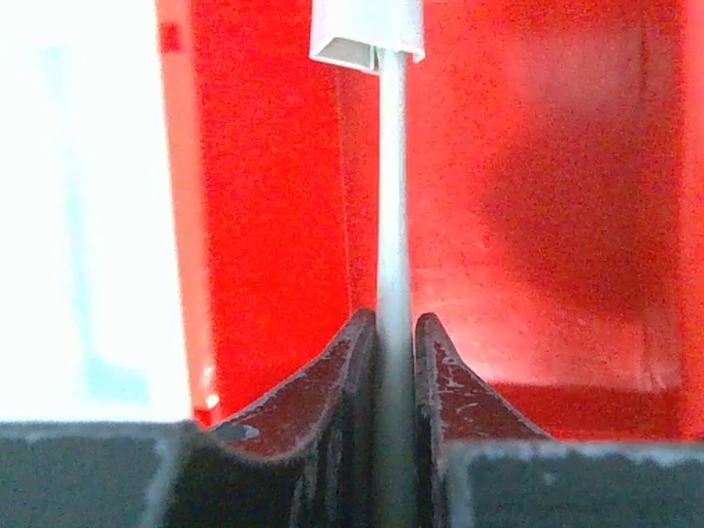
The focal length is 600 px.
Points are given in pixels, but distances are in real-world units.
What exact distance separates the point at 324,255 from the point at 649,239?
103 millimetres

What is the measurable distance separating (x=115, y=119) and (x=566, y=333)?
0.608 feet

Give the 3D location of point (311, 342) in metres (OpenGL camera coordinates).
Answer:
(-0.012, -0.025, -0.195)

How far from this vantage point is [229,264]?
16.1 centimetres

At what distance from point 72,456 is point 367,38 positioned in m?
0.102

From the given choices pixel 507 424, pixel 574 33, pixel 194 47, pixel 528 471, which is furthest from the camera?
pixel 574 33

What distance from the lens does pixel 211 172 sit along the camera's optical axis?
15.4cm

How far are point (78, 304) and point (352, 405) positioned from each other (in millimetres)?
207

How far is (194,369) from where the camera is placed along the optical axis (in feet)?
0.512

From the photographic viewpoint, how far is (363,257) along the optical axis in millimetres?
210

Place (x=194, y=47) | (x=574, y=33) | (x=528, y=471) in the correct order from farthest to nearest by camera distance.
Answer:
(x=574, y=33) > (x=194, y=47) > (x=528, y=471)

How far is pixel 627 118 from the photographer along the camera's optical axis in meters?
0.168

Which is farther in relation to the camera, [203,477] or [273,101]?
[273,101]

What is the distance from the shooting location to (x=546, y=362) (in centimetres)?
18.9

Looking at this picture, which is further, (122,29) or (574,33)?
(122,29)

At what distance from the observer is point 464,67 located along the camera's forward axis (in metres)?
0.185

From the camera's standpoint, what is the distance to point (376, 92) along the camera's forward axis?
0.654ft

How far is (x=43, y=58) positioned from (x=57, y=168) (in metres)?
0.043

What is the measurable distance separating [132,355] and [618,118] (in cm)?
20.6

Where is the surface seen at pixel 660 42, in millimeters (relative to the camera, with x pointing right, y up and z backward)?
(89, 64, -161)

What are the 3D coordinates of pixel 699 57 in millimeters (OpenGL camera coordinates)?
(59, 35, -95)

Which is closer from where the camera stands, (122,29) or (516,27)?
(516,27)

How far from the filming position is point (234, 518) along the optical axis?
0.122 feet
